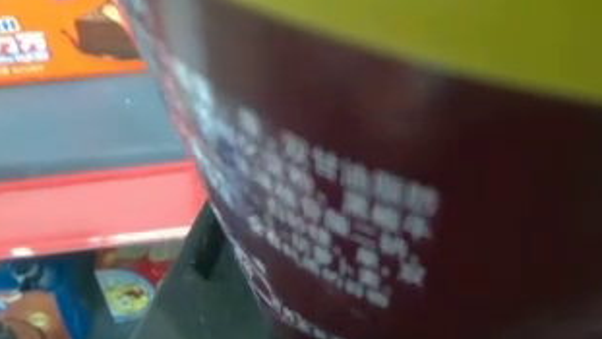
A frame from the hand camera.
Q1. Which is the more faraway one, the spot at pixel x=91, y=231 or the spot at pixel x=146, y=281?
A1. the spot at pixel x=146, y=281

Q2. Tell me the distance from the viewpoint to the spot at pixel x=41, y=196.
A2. 33.4 centimetres

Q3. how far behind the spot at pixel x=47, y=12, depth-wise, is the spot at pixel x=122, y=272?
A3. 31.2 centimetres

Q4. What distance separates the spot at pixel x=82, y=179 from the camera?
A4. 33.2 centimetres

